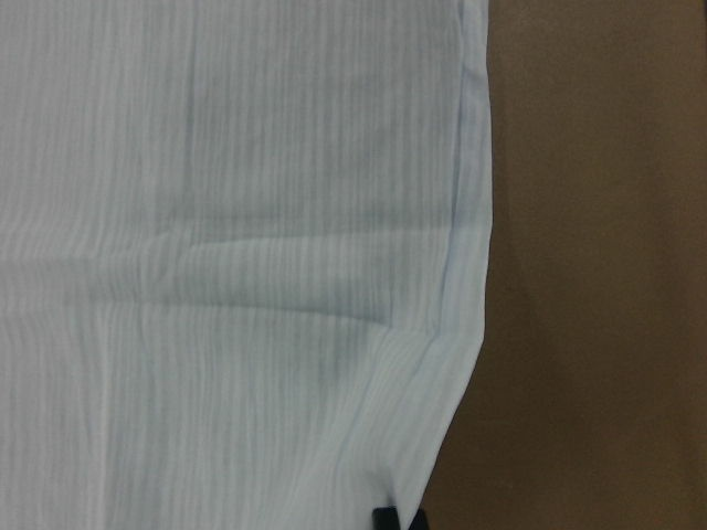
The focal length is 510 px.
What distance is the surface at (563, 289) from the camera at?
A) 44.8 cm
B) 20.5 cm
B
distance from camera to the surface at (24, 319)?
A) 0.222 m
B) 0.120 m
A
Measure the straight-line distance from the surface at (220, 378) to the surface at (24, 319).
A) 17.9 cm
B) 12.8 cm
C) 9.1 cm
C
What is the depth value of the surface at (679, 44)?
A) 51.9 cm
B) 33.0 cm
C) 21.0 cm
C
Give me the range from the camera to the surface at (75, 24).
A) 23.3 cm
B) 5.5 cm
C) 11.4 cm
A
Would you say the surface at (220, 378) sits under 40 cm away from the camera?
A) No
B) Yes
B
